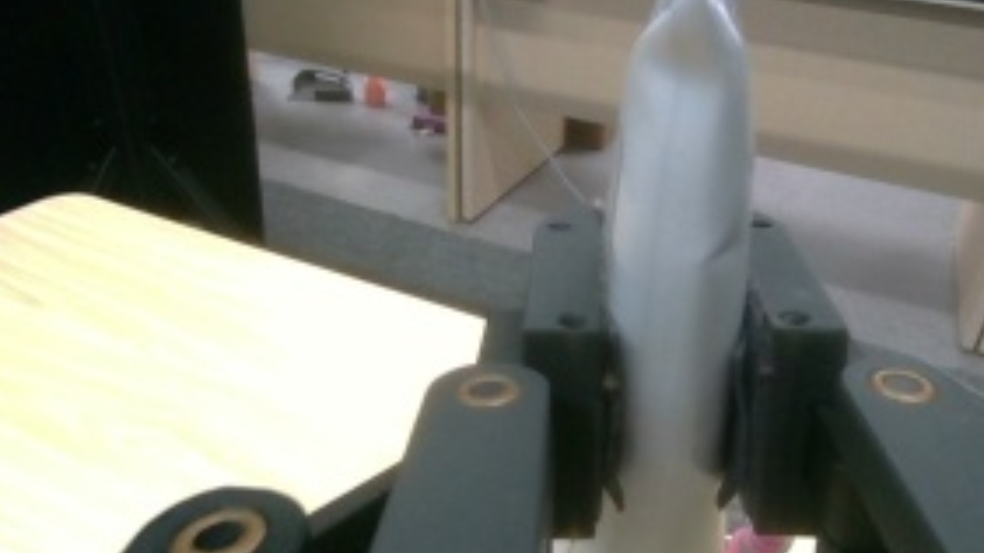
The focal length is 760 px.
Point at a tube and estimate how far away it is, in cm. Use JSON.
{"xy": [681, 148], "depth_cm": 7.5}
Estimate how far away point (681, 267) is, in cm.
7.7
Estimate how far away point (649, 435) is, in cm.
8.2
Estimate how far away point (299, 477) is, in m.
0.342
